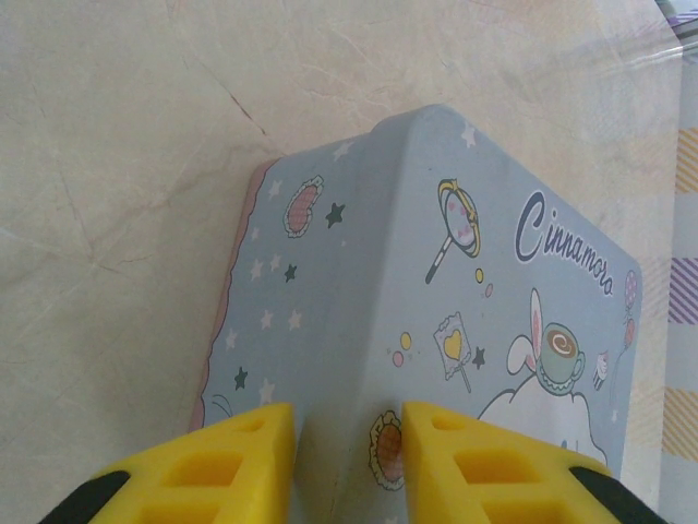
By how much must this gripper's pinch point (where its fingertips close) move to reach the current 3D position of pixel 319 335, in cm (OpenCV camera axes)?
(-0.6, -1.9, 0.4)

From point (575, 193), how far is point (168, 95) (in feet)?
1.01

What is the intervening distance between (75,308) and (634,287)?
214 mm

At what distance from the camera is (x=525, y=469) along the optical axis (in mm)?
66

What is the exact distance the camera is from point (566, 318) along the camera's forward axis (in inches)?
5.61

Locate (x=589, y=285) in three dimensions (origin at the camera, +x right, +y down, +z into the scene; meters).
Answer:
(0.089, 0.008, 0.154)

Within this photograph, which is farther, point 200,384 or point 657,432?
point 657,432

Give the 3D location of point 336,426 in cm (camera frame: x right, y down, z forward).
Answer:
(-0.1, 3.2, 8.4)

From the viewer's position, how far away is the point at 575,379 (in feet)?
0.49

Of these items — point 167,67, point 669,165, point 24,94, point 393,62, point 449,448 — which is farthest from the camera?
point 669,165

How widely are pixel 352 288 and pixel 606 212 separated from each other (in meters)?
0.37

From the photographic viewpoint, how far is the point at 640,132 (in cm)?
43.7

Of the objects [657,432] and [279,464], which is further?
[657,432]

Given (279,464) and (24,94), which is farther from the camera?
(24,94)

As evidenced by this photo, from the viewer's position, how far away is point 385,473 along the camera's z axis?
8.7cm

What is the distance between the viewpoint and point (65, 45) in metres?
0.11

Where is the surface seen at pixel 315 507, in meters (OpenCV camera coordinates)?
(-0.005, 0.047, 0.082)

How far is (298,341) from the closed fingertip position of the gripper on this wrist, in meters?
0.02

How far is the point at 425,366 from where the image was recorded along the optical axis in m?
0.10

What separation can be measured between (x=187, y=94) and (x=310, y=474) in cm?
11.5

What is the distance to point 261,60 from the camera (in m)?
0.15

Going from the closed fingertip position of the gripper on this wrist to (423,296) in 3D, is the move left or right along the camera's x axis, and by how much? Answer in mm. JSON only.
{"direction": "right", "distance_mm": 17}

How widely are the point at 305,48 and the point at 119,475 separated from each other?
153 millimetres

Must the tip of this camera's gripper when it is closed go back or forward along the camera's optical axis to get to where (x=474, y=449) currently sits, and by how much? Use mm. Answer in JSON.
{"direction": "back", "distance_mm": 23}

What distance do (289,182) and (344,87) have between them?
0.233 feet

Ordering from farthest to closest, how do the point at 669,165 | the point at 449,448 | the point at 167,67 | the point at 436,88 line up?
the point at 669,165 > the point at 436,88 > the point at 167,67 > the point at 449,448

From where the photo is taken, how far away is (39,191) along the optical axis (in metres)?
0.11
